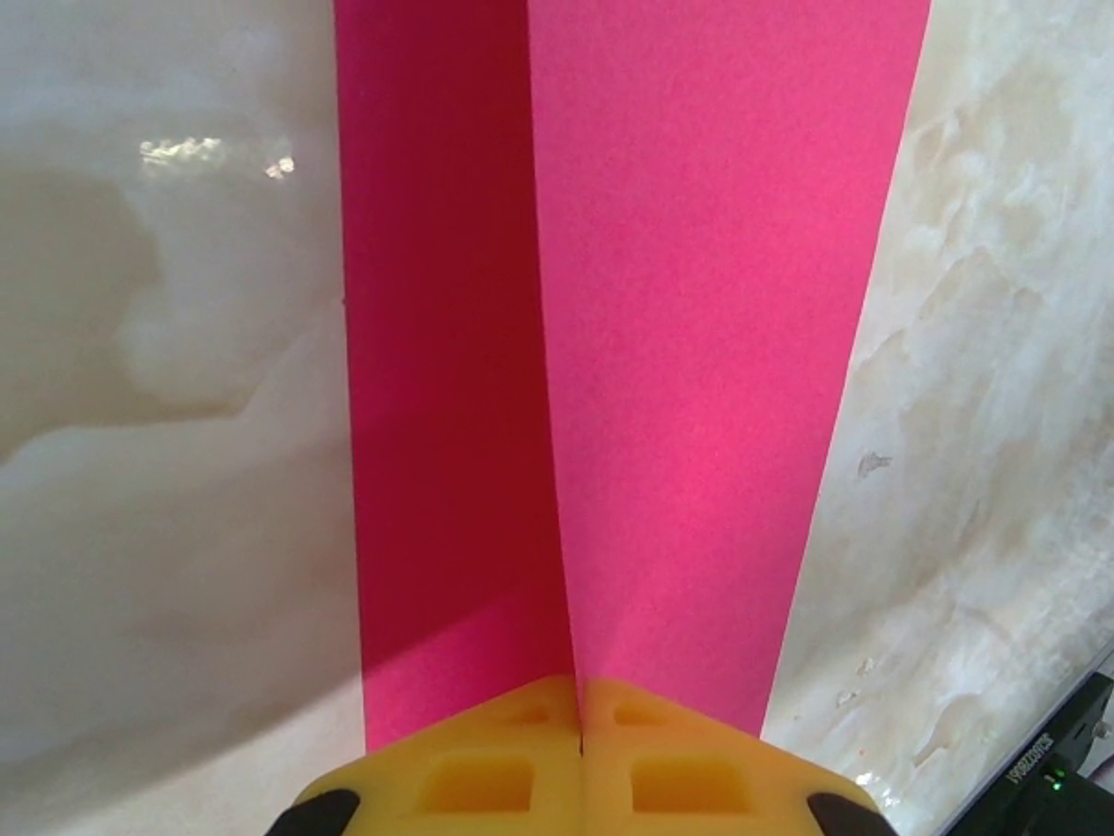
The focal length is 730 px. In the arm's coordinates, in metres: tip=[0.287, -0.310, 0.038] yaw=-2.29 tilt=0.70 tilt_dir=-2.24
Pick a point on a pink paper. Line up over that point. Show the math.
Pink paper: pixel (714, 148)
Where the gripper would land: (497, 637)
Offset right in the picture ≈ 0.042 m
Offset up in the picture ≈ 0.066 m
Picture right, in the arm's axes = (cos(yaw), sin(yaw)) = (cos(-2.29), sin(-2.29)) = (-0.659, -0.752)
Picture up, in the arm's axes = (-sin(yaw), cos(yaw)) = (0.752, -0.659)
Move = offset right × picture right + offset up × picture up = 0.042 × (-0.659, -0.752) + 0.066 × (0.752, -0.659) = (0.022, -0.075) m
New position = tip + move = (0.287, -0.310) + (0.022, -0.075) = (0.309, -0.385) m
Distance to move = √(0.022² + (-0.075)²) = 0.078 m
Lined up to begin with (within 0.02 m)? 0.078 ≥ 0.02, so no
